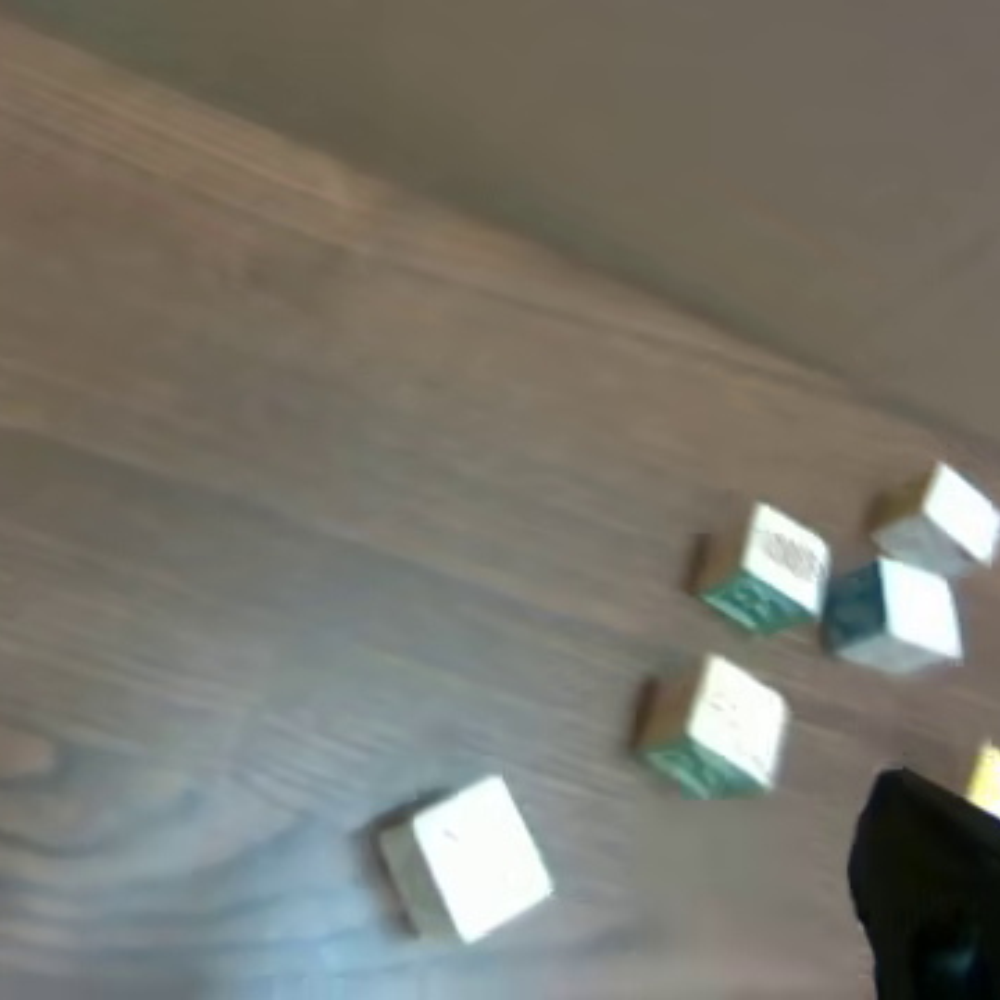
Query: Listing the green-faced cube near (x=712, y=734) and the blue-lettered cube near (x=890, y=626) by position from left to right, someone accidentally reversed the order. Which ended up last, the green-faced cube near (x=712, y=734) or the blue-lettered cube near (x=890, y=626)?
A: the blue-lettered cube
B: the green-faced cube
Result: B: the green-faced cube
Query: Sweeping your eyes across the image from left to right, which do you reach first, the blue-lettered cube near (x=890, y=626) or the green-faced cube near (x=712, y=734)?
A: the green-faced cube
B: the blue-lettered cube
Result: A: the green-faced cube
